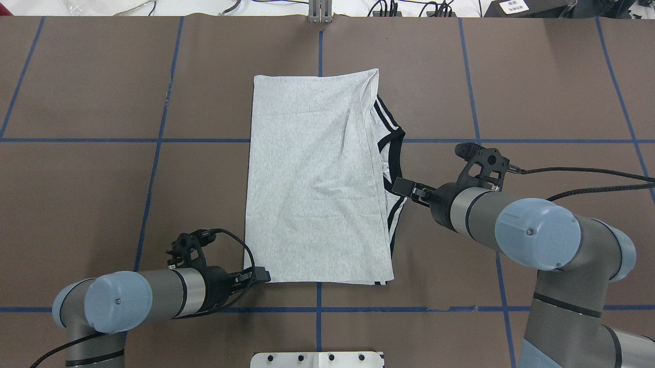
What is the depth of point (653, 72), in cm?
98.5
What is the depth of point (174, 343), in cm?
73.2
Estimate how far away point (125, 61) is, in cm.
97.8
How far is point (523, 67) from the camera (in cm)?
98.4
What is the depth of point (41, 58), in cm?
97.9
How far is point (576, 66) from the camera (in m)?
0.981
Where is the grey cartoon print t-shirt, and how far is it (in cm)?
(322, 209), 82.7 cm
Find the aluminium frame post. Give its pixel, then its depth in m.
(319, 11), 0.992 m
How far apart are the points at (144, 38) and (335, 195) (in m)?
0.720
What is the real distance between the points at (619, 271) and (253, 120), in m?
0.763
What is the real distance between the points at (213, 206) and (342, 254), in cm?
32.0
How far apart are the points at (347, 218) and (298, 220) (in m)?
0.113
